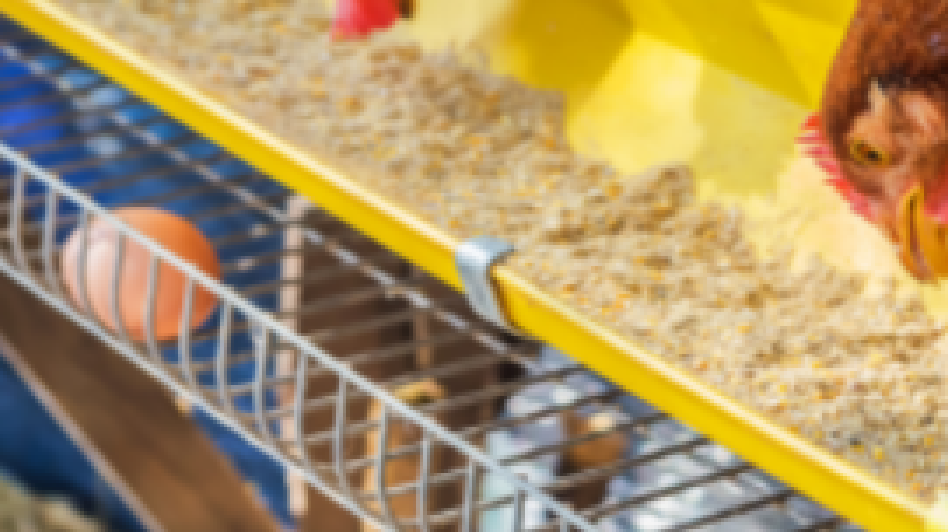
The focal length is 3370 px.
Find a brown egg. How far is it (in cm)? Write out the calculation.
Location: (134, 274)
Edge pixels: (61, 264), (218, 278)
Size in the image = sqrt((218 - 61)^2 + (278 - 264)^2) = 158 px
True size: about 5.5 cm
Distance = focal length * true size / size in the image = 3370 * 5.5 / 158 = 117.3 cm
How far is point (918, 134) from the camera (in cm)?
85.3
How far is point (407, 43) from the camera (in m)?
1.134
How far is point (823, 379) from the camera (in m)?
0.899
